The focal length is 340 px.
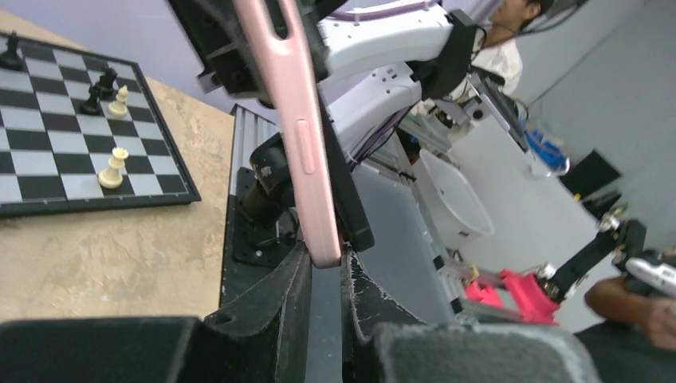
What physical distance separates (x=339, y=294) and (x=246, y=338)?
53.2cm

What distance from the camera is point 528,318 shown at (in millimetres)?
854

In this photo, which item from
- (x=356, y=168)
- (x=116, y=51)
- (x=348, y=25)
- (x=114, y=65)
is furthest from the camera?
(x=356, y=168)

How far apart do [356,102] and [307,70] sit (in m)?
0.359

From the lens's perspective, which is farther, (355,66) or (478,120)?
(478,120)

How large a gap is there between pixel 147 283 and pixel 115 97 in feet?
1.011

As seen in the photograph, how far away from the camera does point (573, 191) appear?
2.211 meters

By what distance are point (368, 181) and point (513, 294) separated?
1.600 feet

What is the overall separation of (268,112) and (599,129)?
8.137 feet

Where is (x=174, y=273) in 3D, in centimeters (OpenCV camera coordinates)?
(-21.1, 9.8, 42.5)

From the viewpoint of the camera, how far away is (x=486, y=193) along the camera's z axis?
2584 millimetres

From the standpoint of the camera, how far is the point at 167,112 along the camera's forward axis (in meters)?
0.607

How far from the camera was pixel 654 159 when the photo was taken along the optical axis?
80.23 inches

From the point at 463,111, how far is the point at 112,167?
717mm

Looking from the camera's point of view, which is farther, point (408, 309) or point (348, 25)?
point (408, 309)

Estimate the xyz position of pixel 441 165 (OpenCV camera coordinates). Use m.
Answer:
(0.369, -0.109, 1.292)

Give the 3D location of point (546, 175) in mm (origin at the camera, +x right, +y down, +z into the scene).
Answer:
(1379, -131, 2309)

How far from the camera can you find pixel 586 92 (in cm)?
246.6

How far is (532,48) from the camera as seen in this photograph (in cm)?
244.7

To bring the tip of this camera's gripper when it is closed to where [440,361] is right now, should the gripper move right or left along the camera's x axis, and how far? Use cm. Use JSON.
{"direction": "right", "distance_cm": 1.7}

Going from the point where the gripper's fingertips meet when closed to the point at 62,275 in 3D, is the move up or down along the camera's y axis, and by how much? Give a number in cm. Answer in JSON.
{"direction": "down", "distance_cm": 5.9}

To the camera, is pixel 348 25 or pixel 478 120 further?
pixel 478 120

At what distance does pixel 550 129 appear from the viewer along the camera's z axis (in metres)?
2.586

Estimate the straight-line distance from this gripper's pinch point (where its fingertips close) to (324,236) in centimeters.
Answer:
2.4

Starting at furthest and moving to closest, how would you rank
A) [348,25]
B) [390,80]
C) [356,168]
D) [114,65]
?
[356,168]
[114,65]
[390,80]
[348,25]

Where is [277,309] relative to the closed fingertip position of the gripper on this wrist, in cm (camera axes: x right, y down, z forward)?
(-0.8, 0.3, -6.8)

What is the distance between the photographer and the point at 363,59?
0.357 meters
